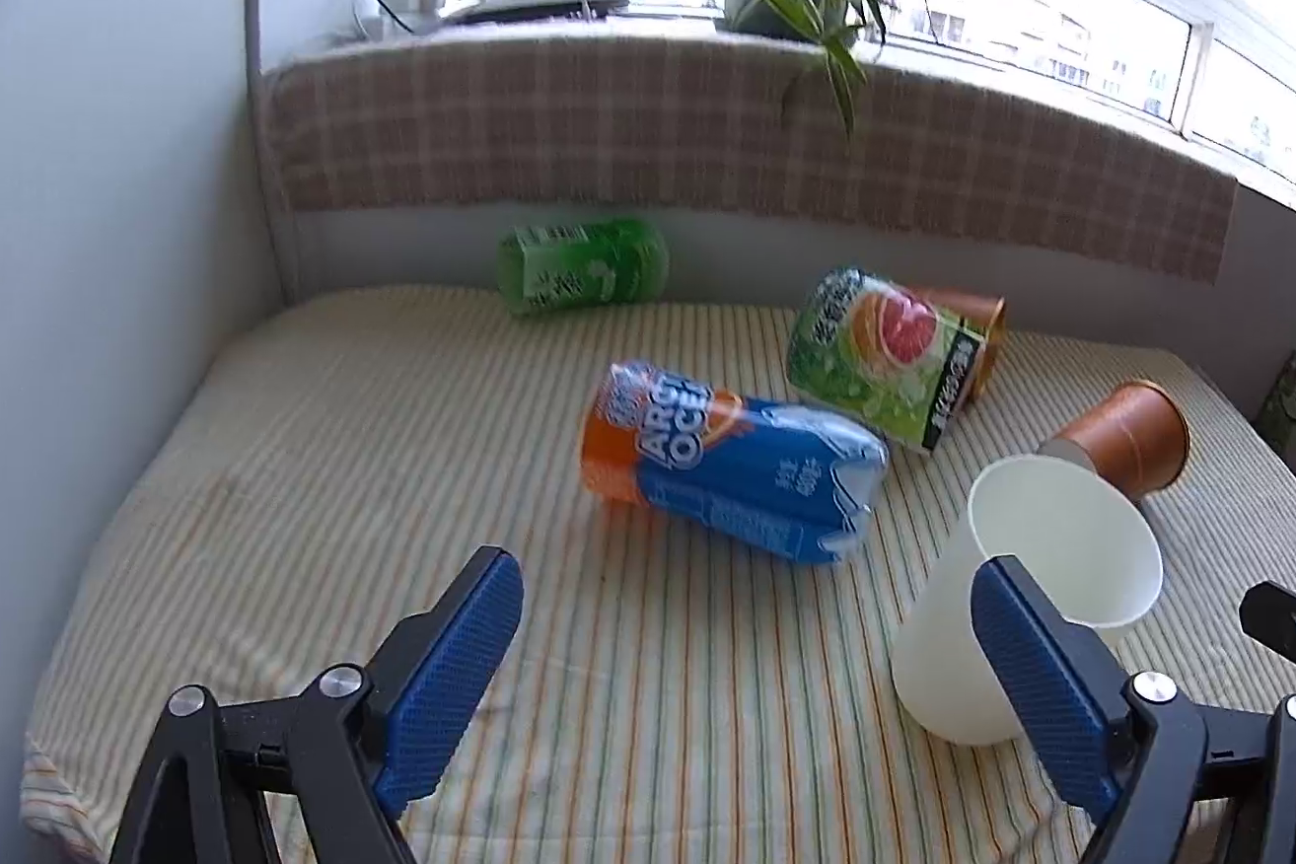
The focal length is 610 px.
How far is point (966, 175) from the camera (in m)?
0.448
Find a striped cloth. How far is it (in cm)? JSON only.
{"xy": [345, 460], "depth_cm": 27.5}
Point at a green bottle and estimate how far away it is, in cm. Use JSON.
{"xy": [582, 262], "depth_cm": 39.8}
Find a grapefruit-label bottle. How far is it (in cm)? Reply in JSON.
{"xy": [888, 356], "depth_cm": 30.3}
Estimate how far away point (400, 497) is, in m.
0.261
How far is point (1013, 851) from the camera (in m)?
0.157
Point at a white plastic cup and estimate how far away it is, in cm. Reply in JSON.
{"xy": [953, 644], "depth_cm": 17.8}
